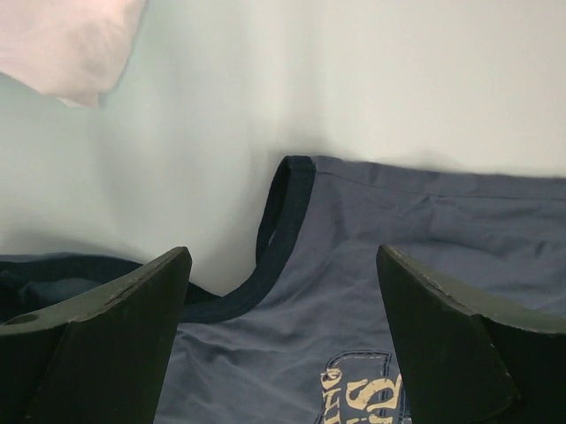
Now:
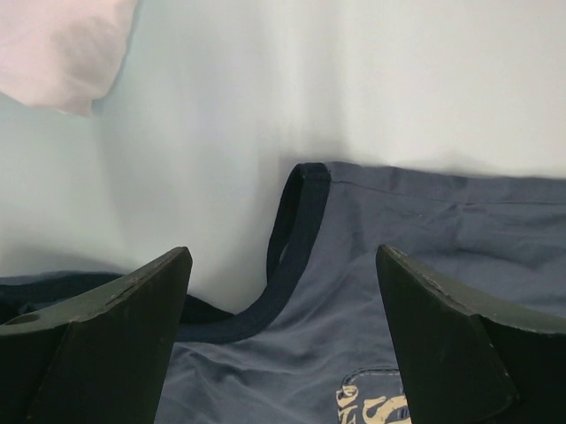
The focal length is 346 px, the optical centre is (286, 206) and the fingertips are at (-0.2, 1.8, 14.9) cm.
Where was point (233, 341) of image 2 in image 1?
[224, 320]
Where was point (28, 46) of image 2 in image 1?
[45, 41]
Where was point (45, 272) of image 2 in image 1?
[47, 252]
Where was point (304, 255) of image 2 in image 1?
[291, 241]
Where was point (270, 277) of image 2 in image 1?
[259, 260]
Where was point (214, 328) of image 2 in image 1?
[205, 307]
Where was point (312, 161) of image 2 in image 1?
[299, 154]
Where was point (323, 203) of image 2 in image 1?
[308, 192]
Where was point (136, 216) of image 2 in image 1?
[132, 204]
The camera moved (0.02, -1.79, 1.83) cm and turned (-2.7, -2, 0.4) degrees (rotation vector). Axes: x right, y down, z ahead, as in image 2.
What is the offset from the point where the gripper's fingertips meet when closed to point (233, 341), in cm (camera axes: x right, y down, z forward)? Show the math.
Match in image 1: (224, 320)
Lens distortion: small
Without the rotation = (224, 320) rotated by (2.7, 2, -0.4) degrees = (238, 302)
Parallax in y = 302 - 341 = -39 px
Pixels from centre = 302 - 206 = 96 px
Depth = (focal length * move down - pixels from centre * move ahead) / parallax = (346 * (-1.79) - 96 * 1.83) / (-39) = (-619.34 - 175.68) / (-39) = -795.02 / (-39) = 20.4 cm
Right of the camera = (x - centre x) * depth / focal length = (233 - 286) * 20.4 / 346 = -3.1 cm
Down from the camera = (y - centre y) * depth / focal length = (341 - 206) * 20.4 / 346 = 8.0 cm
Offset = (right, down, depth) - fingertips = (-3.1, 8.0, 20.4) - (-0.2, 1.8, 14.9) = (-2.9, 6.2, 5.5) cm
Between the fingers? no
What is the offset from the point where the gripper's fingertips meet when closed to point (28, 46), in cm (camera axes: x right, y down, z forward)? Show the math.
Match in image 1: (45, 41)
Lens distortion: small
Without the rotation = (45, 41) rotated by (2.7, 2, -0.4) degrees = (56, 26)
Parallax in x = 56 - 28 = 28 px
Pixels from centre = 56 - 286 = -230 px
Depth = (focal length * move right - pixels from centre * move ahead) / parallax = (346 * 0.02 - (-230) * 1.83) / 28 = (6.92 - (-420.9)) / 28 = 427.82 / 28 = 15.3 cm
Right of the camera = (x - centre x) * depth / focal length = (28 - 286) * 15.3 / 346 = -11.4 cm
Down from the camera = (y - centre y) * depth / focal length = (46 - 206) * 15.3 / 346 = -7.1 cm
Offset = (right, down, depth) - fingertips = (-11.4, -7.1, 15.3) - (-0.2, 1.8, 14.9) = (-11.2, -8.9, 0.4) cm
Between the fingers? no
